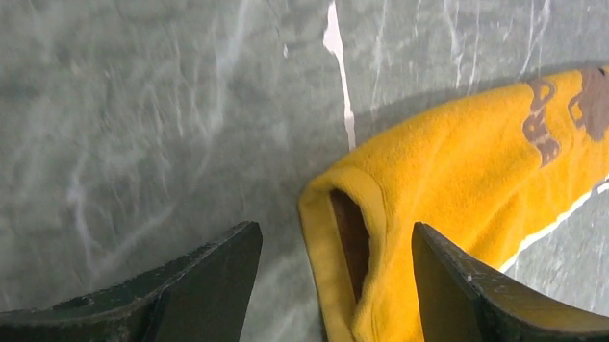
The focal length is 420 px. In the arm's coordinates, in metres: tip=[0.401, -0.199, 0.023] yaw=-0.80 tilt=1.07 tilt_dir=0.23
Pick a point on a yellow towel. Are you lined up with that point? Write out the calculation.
Yellow towel: pixel (485, 166)
Spot straight below the gripper: (292, 224)
Gap right in the picture ≈ 0.128 m
Gap up in the picture ≈ 0.025 m
Picture right, in the arm's axes = (cos(yaw), sin(yaw)) = (cos(-0.80), sin(-0.80)) = (0.697, -0.717)
Picture up, in the arm's axes = (-sin(yaw), cos(yaw)) = (0.717, 0.697)
Move = gap right × picture right + gap up × picture up = 0.128 × (0.697, -0.717) + 0.025 × (0.717, 0.697) = (0.107, -0.074) m
Target = tip + move = (0.401, -0.199) + (0.107, -0.074) = (0.508, -0.273) m
Distance to move = √(0.107² + (-0.074)²) = 0.130 m
Lined up (within 0.02 m)? 0.130 ≥ 0.02, so no
